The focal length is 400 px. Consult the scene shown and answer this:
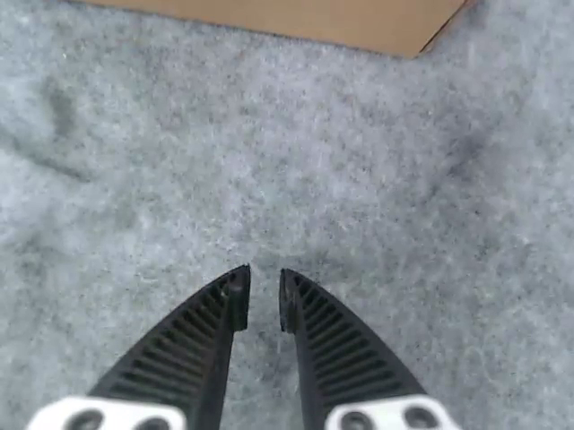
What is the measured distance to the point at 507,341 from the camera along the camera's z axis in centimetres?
16.5

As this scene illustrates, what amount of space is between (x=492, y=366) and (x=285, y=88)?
14.4cm

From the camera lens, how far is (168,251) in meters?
0.165

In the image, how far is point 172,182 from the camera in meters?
0.168

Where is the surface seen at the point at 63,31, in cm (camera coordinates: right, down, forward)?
(-9.7, -7.7, 16.9)

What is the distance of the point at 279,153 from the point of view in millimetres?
172

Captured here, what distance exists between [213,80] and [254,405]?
0.133 metres

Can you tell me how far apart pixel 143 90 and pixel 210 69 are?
0.095 ft

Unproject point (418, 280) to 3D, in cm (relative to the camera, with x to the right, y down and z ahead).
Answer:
(5.1, 2.7, 16.6)

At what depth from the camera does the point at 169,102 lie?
17.1cm

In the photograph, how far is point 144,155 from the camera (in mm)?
168

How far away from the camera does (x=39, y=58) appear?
0.166 metres

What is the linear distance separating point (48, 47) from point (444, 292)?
192 millimetres

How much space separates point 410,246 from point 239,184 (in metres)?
0.076

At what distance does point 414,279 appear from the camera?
0.166 m

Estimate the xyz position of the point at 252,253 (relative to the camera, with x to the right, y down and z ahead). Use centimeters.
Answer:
(-1.7, 1.6, 16.6)

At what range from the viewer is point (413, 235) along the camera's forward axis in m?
0.169

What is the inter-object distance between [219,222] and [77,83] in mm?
82
